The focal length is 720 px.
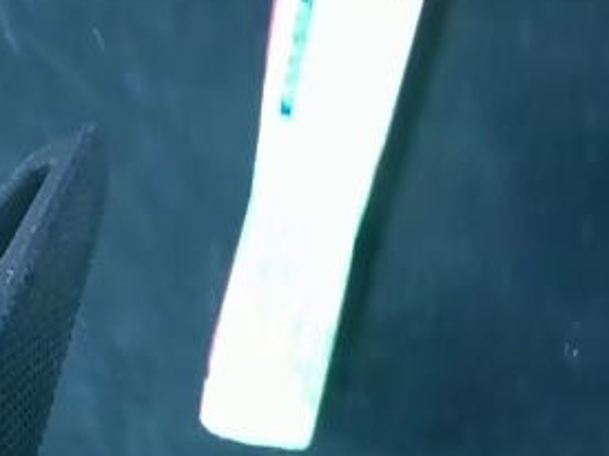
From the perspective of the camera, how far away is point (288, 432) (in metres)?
0.185

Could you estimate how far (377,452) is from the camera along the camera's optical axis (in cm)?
21.1

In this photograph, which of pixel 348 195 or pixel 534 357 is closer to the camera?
pixel 348 195

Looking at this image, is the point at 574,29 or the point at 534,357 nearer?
the point at 574,29

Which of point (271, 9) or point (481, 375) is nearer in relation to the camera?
point (271, 9)

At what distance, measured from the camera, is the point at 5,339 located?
8.5 centimetres

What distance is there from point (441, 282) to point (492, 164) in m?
0.034

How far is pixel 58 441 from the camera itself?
22.0cm

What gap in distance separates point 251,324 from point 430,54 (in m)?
0.075

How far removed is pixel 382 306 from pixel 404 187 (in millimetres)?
34

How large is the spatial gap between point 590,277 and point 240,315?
0.288 ft

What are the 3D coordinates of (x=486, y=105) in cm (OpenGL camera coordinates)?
(4.2, 2.8, -16.4)

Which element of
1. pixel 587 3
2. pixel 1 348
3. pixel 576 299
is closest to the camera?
pixel 1 348

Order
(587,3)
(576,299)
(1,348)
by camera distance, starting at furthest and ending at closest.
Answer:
(576,299)
(587,3)
(1,348)

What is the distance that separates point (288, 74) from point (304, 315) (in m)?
0.057

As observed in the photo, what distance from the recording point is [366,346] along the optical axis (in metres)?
0.196

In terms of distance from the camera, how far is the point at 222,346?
0.175m

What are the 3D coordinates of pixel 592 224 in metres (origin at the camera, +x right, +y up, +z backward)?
(0.070, 0.001, -0.175)

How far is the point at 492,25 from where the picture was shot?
15.7 cm

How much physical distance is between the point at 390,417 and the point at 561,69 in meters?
0.105

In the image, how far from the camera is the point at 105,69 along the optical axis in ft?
0.554

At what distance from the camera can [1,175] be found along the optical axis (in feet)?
0.601

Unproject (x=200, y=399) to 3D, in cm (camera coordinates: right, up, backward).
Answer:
(-3.0, -4.9, -20.8)
